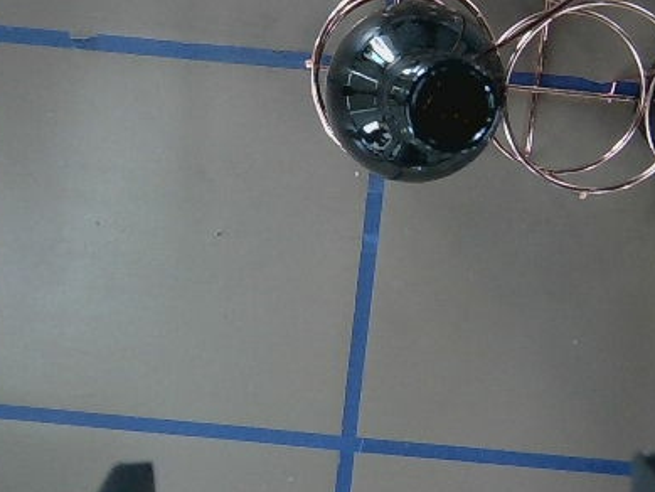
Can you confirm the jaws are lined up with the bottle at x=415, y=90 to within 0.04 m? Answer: nope
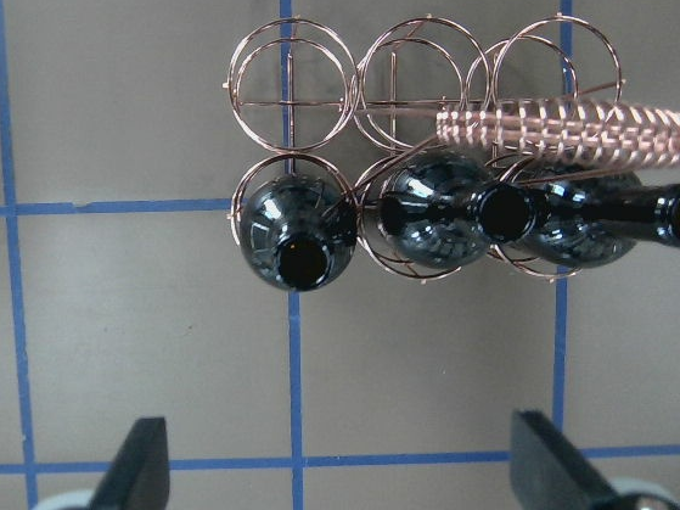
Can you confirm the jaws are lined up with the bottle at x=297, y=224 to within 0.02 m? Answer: nope
